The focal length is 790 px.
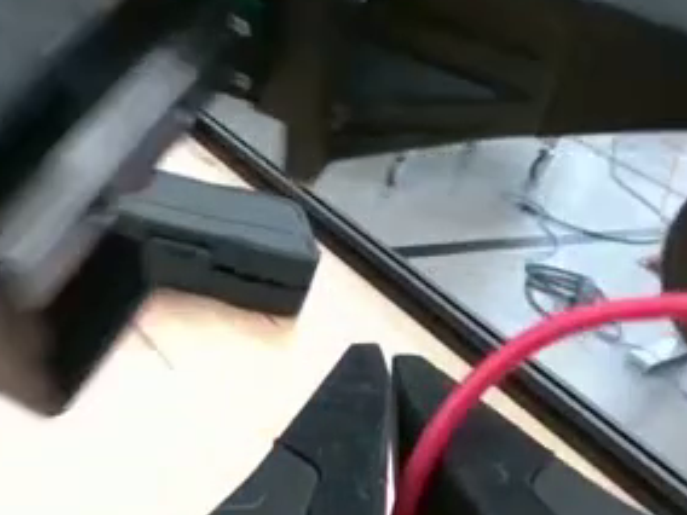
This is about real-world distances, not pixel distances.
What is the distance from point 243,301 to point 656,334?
8.088ft

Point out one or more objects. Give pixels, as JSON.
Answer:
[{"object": "free red cord", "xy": [426, 460]}]

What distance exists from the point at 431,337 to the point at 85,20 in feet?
1.382

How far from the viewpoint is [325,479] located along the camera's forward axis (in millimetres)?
68

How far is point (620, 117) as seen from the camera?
0.430 feet

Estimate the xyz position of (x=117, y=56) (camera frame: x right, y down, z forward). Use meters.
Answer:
(-0.031, -0.028, 0.106)

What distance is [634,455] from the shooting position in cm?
40.9

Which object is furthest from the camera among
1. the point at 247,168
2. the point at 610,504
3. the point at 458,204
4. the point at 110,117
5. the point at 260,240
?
the point at 458,204

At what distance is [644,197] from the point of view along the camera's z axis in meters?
4.058

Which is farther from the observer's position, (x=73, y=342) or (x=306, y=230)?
(x=306, y=230)

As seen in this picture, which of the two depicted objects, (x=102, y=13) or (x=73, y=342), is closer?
(x=102, y=13)

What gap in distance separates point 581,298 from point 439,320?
229.9 cm

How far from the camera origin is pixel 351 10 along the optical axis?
11.7cm

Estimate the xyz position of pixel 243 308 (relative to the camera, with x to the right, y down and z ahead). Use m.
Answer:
(-0.057, 0.028, 0.440)

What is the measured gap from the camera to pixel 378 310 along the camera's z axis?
1.621 ft

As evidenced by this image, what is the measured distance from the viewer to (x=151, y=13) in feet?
0.371

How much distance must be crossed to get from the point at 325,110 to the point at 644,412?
2.204 metres

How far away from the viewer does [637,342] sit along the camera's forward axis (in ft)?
8.322
